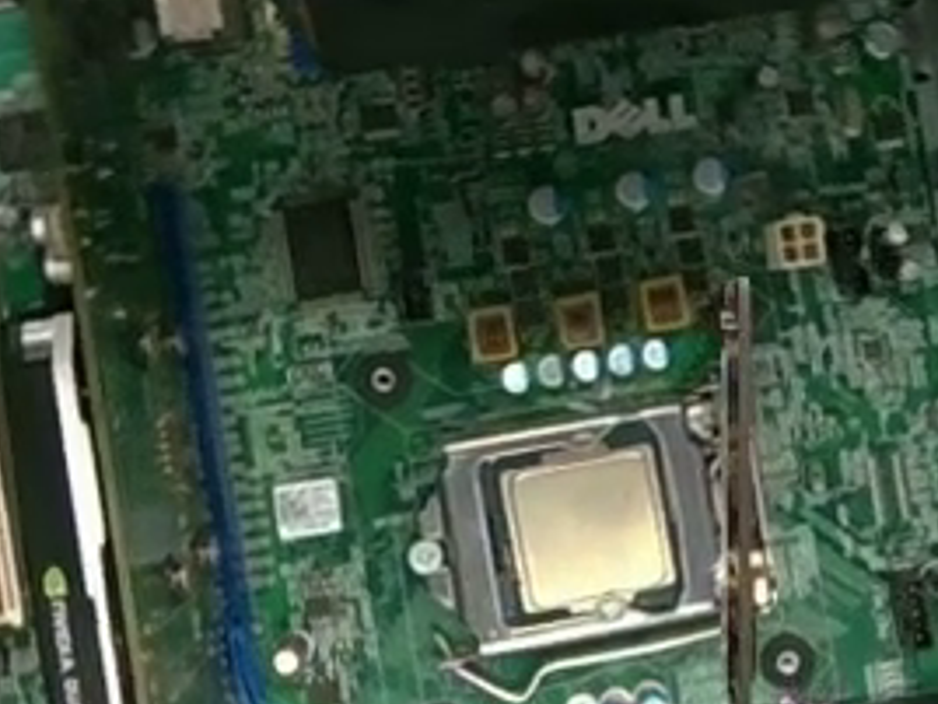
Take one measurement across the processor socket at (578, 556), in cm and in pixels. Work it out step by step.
True size ≈ 4.5 cm
Opposite edges: (557, 424), (592, 635)
Apparent size = √((592 - 557)² + (635 - 424)²) = 214 px
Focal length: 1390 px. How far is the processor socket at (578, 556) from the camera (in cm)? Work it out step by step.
Distance = focal length · true size / apparent size = 1390 · 4.5 / 214 = 29.2 cm
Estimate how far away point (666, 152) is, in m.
0.301
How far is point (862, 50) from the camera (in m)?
0.308
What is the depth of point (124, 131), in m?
0.253
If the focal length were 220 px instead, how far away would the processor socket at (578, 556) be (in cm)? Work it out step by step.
Distance = focal length · true size / apparent size = 220 · 4.5 / 214 = 4.6 cm
